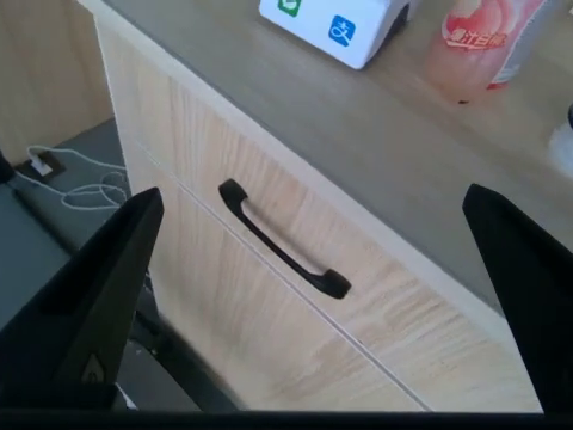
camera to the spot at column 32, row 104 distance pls ~1.206 meters.
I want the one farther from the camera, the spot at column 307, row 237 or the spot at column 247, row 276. The spot at column 247, row 276.
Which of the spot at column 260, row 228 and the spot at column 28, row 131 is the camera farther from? The spot at column 28, row 131.
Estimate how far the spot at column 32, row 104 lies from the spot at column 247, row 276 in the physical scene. ~1.164 meters.
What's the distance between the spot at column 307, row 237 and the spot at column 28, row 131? ~1.326 meters.
